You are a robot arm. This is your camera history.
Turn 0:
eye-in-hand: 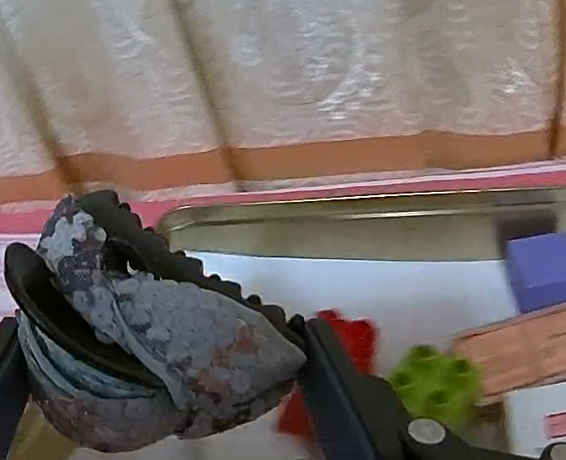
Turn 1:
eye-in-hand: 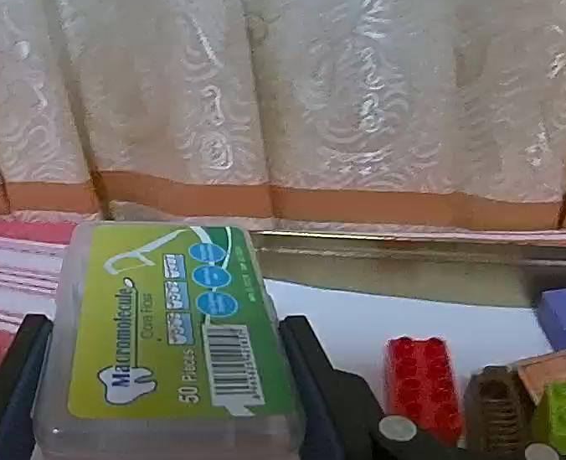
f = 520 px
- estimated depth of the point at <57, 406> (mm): 86
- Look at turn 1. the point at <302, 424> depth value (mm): 94
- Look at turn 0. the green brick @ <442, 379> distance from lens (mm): 174
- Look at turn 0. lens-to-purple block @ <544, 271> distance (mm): 242
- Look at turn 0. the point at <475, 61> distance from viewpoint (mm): 356
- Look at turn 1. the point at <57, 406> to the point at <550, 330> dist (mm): 287
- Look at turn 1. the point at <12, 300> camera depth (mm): 321
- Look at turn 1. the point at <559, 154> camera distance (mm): 400
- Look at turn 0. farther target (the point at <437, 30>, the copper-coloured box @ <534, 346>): point at <437, 30>
